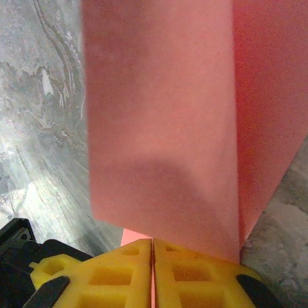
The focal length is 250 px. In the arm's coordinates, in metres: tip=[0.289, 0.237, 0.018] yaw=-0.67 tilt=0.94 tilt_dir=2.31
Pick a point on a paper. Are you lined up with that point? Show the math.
Paper: at (163, 122)
Going straight down, the gripper lands at: (166, 242)
Gap right in the picture ≈ 0.001 m
Gap up in the picture ≈ 0.047 m
Picture right, in the arm's axes = (cos(yaw), sin(yaw)) = (cos(-0.67), sin(-0.67)) = (0.784, -0.621)
Picture up, in the arm's axes = (-sin(yaw), cos(yaw)) = (0.621, 0.784)
Move = gap right × picture right + gap up × picture up = 0.001 × (0.784, -0.621) + 0.047 × (0.621, 0.784) = (0.030, 0.036) m
Goal = tip + move = (0.289, 0.237) + (0.030, 0.036) = (0.319, 0.273) m
Distance to move = √(0.030² + 0.036²) = 0.047 m
Lined up (within 0.02 m)? 0.047 ≥ 0.02, so no
